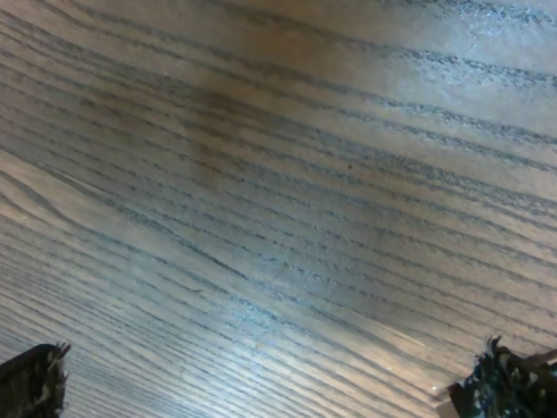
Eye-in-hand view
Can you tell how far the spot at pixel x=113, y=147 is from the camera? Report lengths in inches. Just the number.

5.1

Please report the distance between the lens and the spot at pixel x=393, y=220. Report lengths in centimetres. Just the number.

13.2

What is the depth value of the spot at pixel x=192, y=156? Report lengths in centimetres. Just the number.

12.9

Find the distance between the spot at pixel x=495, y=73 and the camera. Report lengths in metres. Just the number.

0.113

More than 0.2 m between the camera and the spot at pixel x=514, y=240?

no

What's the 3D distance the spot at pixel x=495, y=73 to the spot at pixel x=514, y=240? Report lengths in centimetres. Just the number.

5.1

